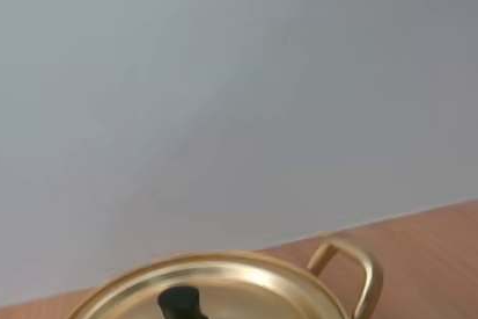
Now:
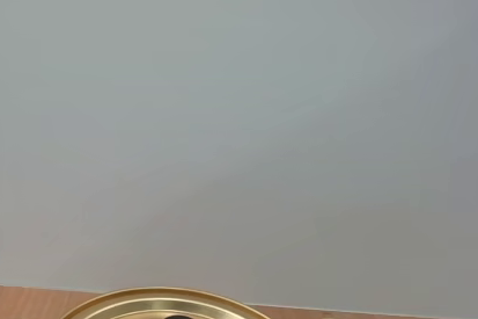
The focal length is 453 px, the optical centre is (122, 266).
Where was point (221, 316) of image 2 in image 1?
[220, 272]
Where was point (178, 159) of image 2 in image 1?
[138, 127]
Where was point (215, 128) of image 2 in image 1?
[164, 83]
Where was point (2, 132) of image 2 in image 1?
out of view
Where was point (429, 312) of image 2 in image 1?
[444, 198]
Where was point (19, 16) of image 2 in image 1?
out of view
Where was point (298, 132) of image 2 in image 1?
[249, 60]
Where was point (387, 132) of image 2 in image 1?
[341, 29]
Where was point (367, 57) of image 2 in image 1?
out of view
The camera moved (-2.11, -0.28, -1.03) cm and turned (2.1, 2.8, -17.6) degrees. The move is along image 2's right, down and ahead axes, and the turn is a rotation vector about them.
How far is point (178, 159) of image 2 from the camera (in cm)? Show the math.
Match in image 1: (138, 127)
Lens distortion: small
With the camera's turn undone = (138, 127) rotated by (-2.1, -2.8, 17.6) degrees = (154, 153)
Parallax in x = 154 - 178 = -24 px
Pixels from centre = 154 - 122 = 32 px
Depth = (focal length * move right - pixels from centre * move ahead) / parallax = (453 * (-2.11) - 32 * (-1.03)) / (-24) = (-955.83 - (-32.96)) / (-24) = -922.87 / (-24) = 38.5 cm
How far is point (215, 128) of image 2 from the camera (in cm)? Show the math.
Match in image 1: (164, 83)
Lens distortion: small
With the camera's turn undone = (164, 83) rotated by (-2.1, -2.8, 17.6) degrees = (191, 120)
Parallax in x = 191 - 215 = -24 px
Pixels from centre = 191 - 122 = 69 px
Depth = (focal length * move right - pixels from centre * move ahead) / parallax = (453 * (-2.11) - 69 * (-1.03)) / (-24) = (-955.83 - (-71.07)) / (-24) = -884.76 / (-24) = 36.9 cm
